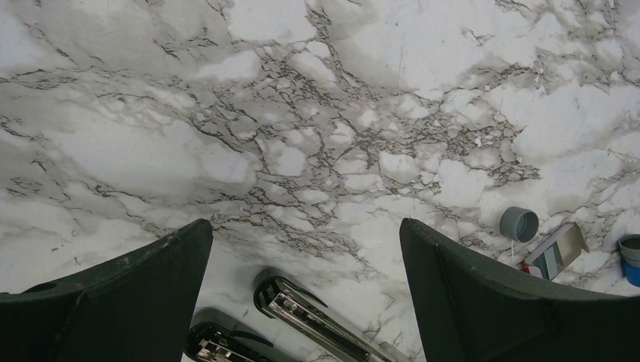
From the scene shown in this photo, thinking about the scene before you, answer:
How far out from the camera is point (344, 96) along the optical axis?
240 mm

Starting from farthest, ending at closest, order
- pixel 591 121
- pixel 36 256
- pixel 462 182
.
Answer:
1. pixel 591 121
2. pixel 462 182
3. pixel 36 256

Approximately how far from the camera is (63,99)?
184 mm

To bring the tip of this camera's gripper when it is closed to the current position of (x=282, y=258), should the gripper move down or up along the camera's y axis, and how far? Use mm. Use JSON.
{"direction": "down", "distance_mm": 36}

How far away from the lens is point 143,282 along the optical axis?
90 millimetres

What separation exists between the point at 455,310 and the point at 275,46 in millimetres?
193

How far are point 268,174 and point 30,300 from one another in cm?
17.7

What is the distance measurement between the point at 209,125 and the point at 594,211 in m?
0.412

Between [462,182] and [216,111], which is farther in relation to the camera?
[462,182]

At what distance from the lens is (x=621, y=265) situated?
1.295ft

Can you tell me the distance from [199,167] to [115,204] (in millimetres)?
55

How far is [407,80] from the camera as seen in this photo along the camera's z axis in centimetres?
25.6

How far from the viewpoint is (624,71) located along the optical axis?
13.40 inches

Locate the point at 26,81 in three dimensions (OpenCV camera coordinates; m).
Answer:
(-0.162, -0.056, 0.177)

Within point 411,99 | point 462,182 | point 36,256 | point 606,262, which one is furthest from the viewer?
point 606,262

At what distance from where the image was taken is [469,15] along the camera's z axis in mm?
266

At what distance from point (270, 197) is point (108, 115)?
0.112 metres

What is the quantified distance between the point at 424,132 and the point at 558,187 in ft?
0.591

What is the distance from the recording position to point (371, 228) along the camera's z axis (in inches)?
10.49

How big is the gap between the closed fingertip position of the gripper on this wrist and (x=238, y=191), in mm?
93

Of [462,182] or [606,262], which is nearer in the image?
[462,182]

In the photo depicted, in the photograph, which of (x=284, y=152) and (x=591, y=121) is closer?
(x=284, y=152)

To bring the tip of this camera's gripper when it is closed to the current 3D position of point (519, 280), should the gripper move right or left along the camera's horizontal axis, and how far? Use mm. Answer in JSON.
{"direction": "right", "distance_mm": 55}

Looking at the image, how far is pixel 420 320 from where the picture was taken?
0.123 meters

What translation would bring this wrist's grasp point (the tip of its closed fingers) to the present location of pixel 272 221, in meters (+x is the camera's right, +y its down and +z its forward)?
(-0.030, 0.008, 0.088)

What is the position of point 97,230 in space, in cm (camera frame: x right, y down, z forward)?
(-14.0, 2.8, 20.0)

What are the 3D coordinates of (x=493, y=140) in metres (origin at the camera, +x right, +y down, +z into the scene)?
(0.154, -0.040, 0.295)
